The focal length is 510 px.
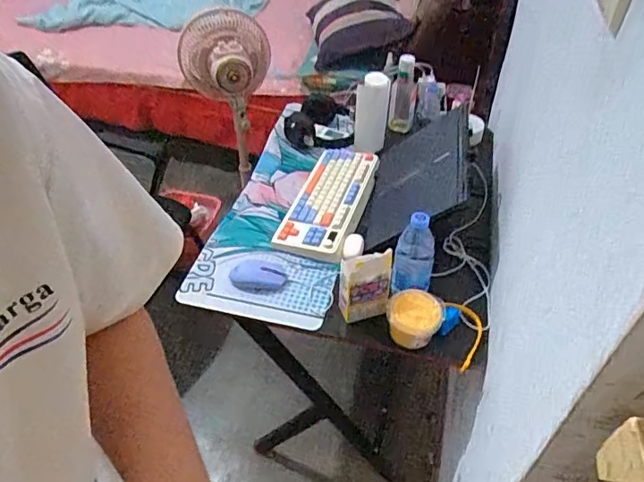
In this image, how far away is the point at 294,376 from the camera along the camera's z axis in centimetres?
117.6

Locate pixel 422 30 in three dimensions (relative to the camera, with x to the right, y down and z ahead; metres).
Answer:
(0.357, -0.746, 1.800)

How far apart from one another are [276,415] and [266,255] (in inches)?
21.08

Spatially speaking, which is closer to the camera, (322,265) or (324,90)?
(322,265)

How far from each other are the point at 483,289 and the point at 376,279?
0.261 meters

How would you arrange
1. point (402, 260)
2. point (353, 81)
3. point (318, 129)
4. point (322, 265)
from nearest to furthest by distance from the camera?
point (402, 260) → point (322, 265) → point (318, 129) → point (353, 81)

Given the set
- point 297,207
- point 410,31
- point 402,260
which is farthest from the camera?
point 410,31

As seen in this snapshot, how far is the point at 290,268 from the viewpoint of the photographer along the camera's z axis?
3.442ft

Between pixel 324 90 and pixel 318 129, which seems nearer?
pixel 318 129

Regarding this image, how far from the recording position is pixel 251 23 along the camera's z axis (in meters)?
1.372

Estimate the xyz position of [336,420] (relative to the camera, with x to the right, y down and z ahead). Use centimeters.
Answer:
(3.7, 45.0, 127.2)

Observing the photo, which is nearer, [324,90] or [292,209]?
[292,209]

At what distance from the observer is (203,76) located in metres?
1.410

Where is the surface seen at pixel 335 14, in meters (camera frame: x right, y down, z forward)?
(0.064, -1.041, 2.336)

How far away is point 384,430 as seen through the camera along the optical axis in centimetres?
125.7

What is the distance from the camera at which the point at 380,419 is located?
124.2cm

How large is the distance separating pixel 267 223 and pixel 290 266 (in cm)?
13.8

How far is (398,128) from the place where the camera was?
1.379m

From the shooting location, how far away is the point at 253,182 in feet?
4.083

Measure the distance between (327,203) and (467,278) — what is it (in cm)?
35.4

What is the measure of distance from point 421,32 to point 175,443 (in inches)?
68.05

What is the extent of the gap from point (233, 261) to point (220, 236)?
0.119 metres

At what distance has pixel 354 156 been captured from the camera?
1271mm
